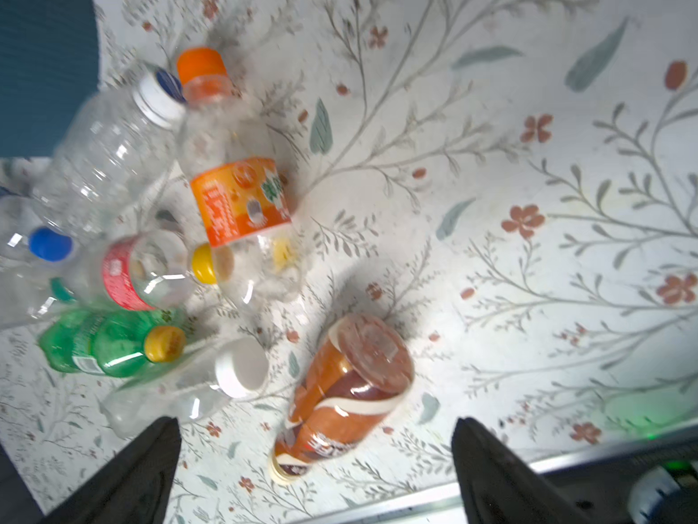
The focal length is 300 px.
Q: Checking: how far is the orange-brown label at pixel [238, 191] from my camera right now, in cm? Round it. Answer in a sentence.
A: The orange-brown label at pixel [238, 191] is at a depth of 18 centimetres.
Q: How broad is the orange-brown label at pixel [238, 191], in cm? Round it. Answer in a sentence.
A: Measured across, the orange-brown label at pixel [238, 191] comes to 5 centimetres.
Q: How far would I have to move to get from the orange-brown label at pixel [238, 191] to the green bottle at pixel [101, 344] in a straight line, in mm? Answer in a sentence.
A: The real-world distance between the orange-brown label at pixel [238, 191] and the green bottle at pixel [101, 344] is approximately 197 millimetres.
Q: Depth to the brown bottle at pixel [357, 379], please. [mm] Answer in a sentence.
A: The z-distance from the camera to the brown bottle at pixel [357, 379] is 166 millimetres.
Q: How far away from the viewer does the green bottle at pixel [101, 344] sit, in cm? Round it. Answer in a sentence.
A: From where the picture was taken, the green bottle at pixel [101, 344] is about 26 centimetres away.
